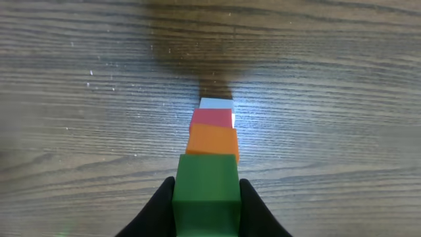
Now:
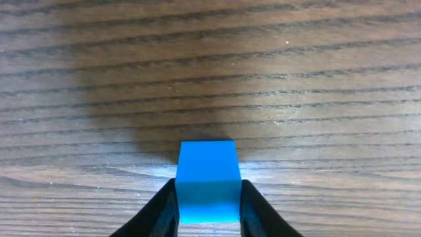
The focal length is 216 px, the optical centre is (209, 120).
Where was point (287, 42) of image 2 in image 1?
out of view
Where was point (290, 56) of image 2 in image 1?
out of view
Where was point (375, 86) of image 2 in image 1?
out of view
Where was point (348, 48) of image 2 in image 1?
out of view
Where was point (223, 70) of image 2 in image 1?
out of view
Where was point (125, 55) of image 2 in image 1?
out of view
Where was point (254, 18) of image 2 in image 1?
out of view
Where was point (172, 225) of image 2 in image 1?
on the gripper
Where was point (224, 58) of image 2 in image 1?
out of view
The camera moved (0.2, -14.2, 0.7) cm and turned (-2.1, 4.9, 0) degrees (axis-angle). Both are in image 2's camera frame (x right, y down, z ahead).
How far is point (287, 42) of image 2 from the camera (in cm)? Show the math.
Same point in image 1: out of view, so can't triangulate
Estimated depth ≈ 8.7 cm
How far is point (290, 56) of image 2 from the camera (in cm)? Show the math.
Same point in image 1: out of view, so can't triangulate
Estimated depth ≈ 9.0 cm
